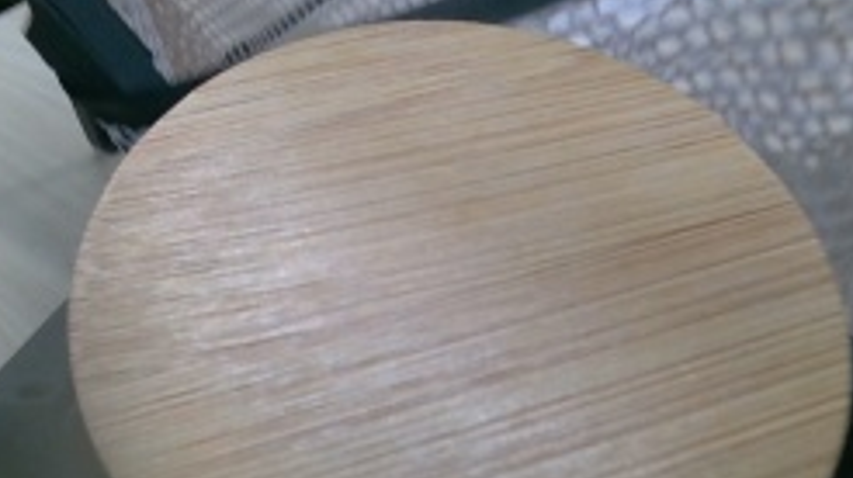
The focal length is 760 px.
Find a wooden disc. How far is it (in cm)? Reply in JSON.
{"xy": [462, 334], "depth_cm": 5.7}
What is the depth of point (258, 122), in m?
0.070
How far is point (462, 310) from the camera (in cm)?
5.8
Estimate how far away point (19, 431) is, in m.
0.071
